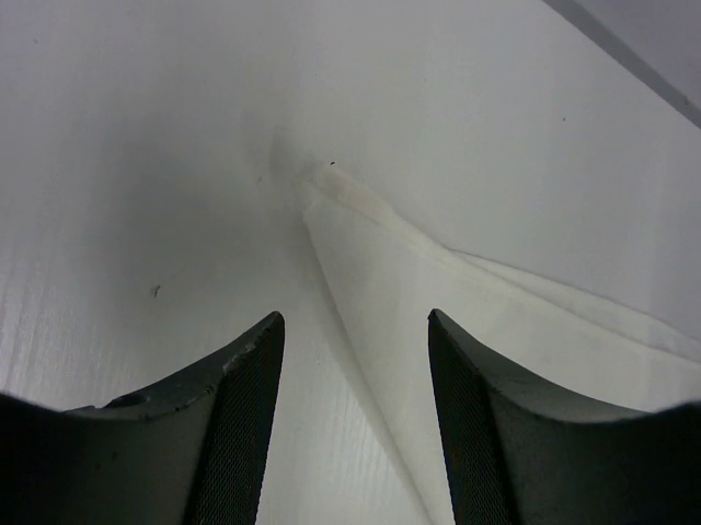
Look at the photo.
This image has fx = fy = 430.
Input: Please tell me the depth of the point at (571, 242) as seen from the camera. Give it in inches.
Output: 11.2 inches
Input: If I'm looking through this camera, how far away is the point at (477, 432)? Give it in inches.
Output: 3.3 inches
Input: How far is the point at (197, 245) from me, looking through this camera? Give it in inches.
Output: 6.3 inches
Input: Can you tell how far the point at (88, 66) is from the camera? Give it in inches.
Output: 5.5 inches
Input: the camera and the point at (410, 340) less than 7 inches apart?
Output: No
